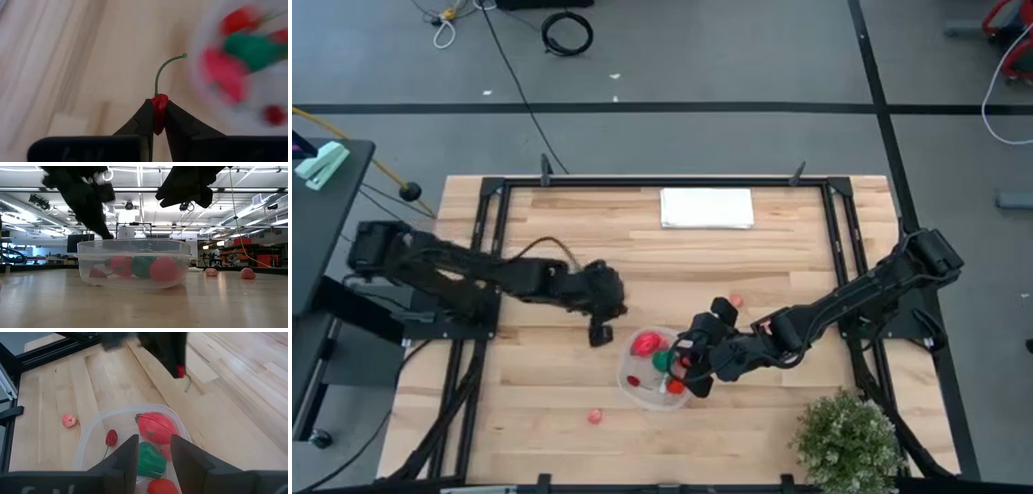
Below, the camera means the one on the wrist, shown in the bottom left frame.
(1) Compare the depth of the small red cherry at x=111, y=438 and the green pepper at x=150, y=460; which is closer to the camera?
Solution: the green pepper
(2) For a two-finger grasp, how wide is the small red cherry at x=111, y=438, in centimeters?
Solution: ~2.1 centimeters
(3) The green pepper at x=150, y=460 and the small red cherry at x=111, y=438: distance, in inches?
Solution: ~3.5 inches
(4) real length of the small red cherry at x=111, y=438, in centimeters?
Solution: ~2.9 centimeters
